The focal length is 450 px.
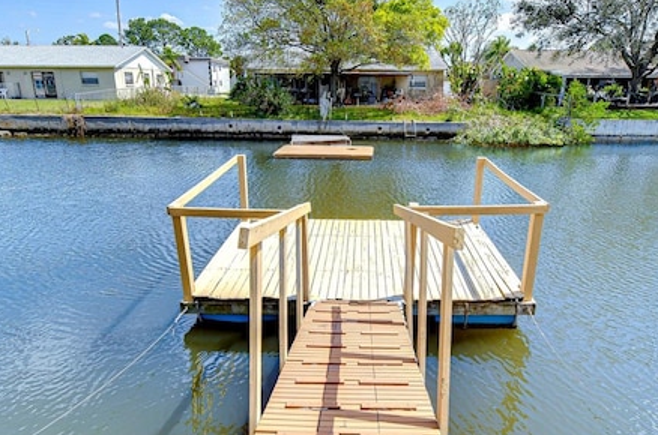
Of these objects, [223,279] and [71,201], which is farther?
[71,201]

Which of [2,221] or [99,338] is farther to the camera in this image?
[2,221]

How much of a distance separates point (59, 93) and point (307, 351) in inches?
1410

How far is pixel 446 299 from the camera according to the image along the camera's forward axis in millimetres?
3452

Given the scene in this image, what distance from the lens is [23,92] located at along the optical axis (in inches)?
1300

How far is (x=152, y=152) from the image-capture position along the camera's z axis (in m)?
21.4

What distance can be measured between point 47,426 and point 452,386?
14.3ft

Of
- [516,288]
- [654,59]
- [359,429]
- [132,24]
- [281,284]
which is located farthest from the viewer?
[132,24]

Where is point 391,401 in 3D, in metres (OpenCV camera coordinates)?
(0.54, 1.56, 3.85)

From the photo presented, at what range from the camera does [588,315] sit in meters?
6.67

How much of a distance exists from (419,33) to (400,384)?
25.1m

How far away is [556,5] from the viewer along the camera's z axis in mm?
30705

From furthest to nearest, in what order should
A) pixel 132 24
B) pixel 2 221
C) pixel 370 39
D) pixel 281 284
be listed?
1. pixel 132 24
2. pixel 370 39
3. pixel 2 221
4. pixel 281 284

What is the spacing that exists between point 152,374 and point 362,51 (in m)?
23.2

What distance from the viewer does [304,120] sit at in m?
25.5

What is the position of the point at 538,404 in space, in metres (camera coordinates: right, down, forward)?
(2.35, 2.09, 4.98)

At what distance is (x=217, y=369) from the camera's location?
5.63m

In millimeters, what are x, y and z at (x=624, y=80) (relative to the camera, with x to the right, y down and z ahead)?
(23839, -11090, 34570)

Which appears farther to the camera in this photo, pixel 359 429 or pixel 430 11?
pixel 430 11

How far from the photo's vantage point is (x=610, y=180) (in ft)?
51.4

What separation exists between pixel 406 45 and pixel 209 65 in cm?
2553

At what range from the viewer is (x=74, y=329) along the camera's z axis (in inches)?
260

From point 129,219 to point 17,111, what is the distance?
21.6 meters
